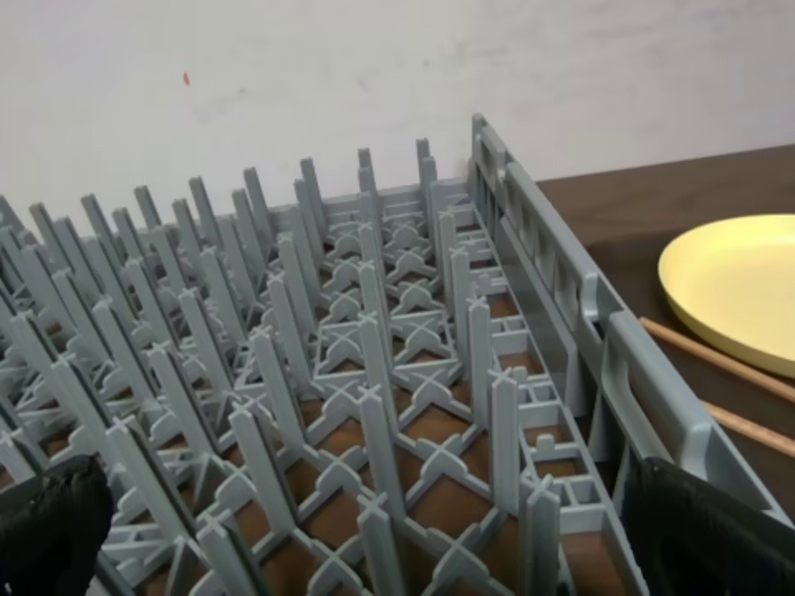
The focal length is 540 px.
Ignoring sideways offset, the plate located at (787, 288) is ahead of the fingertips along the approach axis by 25 cm.
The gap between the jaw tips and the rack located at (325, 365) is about 27 cm.
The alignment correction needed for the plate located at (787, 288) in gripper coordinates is 29 cm right and 8 cm down.
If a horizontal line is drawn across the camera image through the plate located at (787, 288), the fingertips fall below it.
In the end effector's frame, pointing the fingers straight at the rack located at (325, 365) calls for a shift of 2 cm left and 13 cm down.
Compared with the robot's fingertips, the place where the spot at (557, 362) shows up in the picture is higher.
